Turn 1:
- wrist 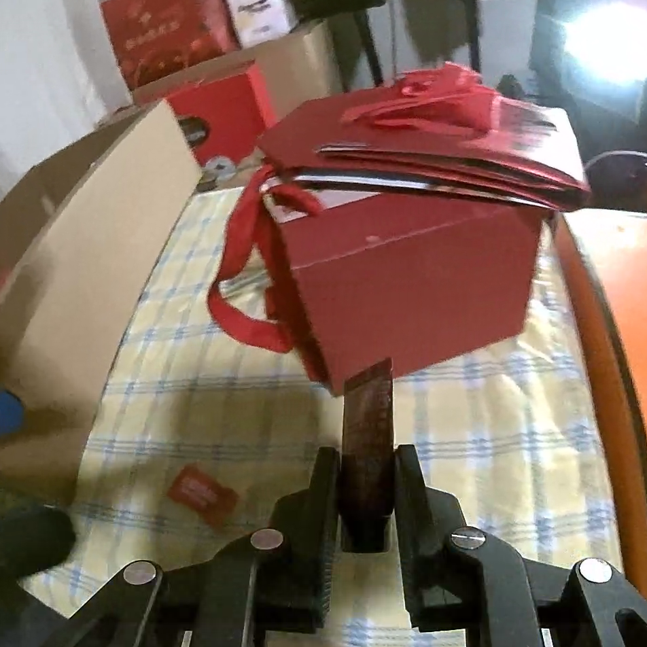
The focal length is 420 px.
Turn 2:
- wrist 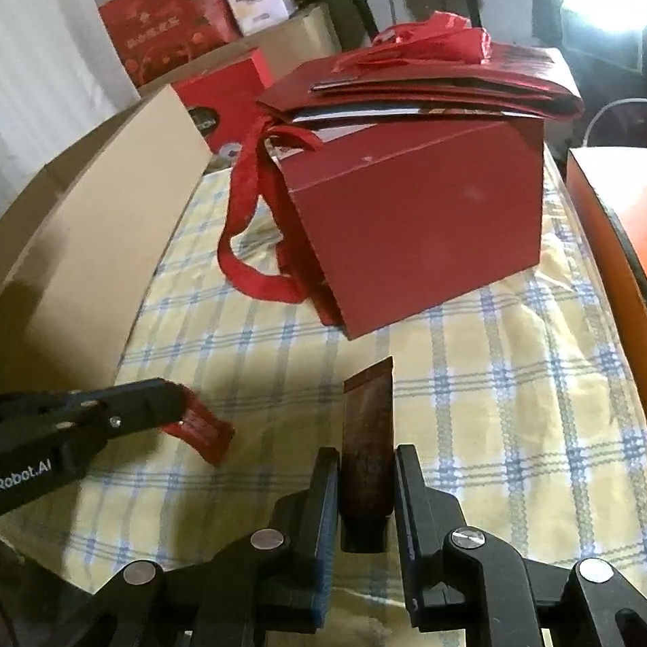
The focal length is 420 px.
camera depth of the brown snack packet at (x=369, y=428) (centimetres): 12
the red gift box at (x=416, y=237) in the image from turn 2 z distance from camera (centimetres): 19
